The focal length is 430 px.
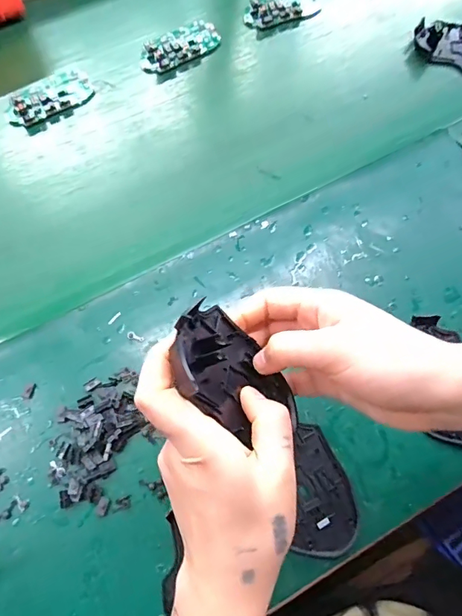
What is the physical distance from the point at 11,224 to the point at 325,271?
1.049ft

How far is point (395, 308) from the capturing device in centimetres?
42.3

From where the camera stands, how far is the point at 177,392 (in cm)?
21.4

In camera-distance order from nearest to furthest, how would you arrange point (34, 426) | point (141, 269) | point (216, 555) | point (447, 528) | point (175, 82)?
point (216, 555)
point (34, 426)
point (141, 269)
point (175, 82)
point (447, 528)

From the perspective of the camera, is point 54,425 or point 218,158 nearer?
point 54,425

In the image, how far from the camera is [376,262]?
17.25 inches

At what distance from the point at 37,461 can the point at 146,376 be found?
192 millimetres

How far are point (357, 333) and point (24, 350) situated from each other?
0.944ft

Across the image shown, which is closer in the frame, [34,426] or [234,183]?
[34,426]

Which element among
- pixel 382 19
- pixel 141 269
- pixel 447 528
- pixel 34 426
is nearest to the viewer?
pixel 34 426

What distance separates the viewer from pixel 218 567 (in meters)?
0.21

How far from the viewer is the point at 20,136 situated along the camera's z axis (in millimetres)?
465

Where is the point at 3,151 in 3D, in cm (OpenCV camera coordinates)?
(-24.1, -16.5, 45.3)

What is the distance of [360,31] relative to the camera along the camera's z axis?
0.57m

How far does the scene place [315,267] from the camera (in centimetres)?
42.7

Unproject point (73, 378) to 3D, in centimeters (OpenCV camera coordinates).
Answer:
(-13.8, 6.2, 36.3)

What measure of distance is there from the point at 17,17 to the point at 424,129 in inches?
19.26

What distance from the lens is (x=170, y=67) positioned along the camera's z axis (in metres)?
0.51

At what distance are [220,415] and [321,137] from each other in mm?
378

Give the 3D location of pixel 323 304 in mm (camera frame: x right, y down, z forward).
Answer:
(54, -1, 259)

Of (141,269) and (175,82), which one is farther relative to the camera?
(175,82)

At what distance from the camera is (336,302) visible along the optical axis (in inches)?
10.17

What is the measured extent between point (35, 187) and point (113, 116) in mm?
119
